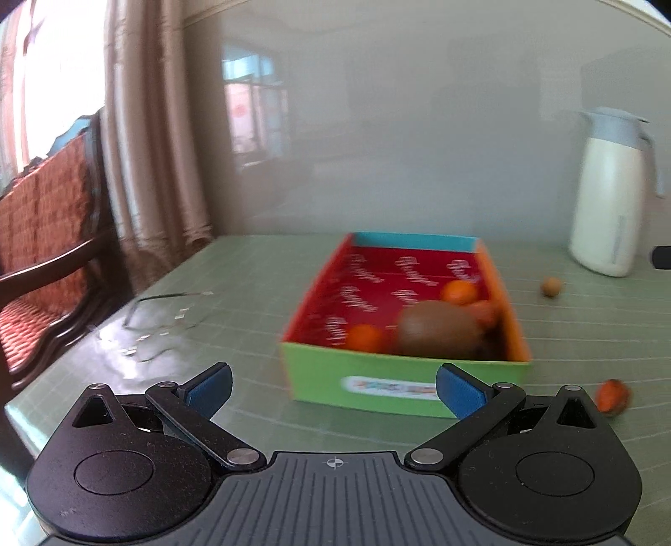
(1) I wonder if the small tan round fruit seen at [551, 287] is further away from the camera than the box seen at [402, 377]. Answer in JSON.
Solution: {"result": true}
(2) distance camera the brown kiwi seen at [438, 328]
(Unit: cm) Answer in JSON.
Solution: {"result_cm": 20.2}
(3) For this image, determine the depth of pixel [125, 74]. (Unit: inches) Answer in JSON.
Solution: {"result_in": 16.0}
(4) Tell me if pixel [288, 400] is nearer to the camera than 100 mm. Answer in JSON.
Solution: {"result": false}
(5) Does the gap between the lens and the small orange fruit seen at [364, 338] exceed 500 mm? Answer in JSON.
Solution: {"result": false}
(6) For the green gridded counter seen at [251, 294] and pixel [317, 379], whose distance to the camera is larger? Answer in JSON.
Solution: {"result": "green gridded counter seen at [251, 294]"}
